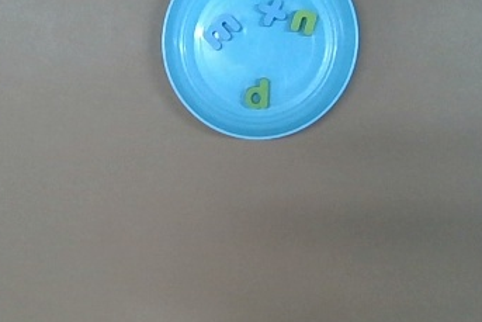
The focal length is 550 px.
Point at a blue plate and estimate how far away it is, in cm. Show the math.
Location: (260, 30)
Edge pixels: (163, 40), (357, 40)
Span in pixels = 357 - 163 = 194 px
Actual span: about 19.7 cm
Distance from the camera = focal length * actual span / span in pixels = 550 * 19.7 / 194 = 55.9 cm
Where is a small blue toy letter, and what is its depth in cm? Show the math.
Location: (226, 23)
Edge pixels: (208, 41), (235, 18)
Span in pixels = sqrt((235 - 208)^2 + (41 - 18)^2) = 35 px
Actual span: about 3.6 cm
Distance from the camera = focal length * actual span / span in pixels = 550 * 3.6 / 35 = 56.6 cm
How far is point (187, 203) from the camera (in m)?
0.612
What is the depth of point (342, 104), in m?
0.583
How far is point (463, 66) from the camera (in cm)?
56.9
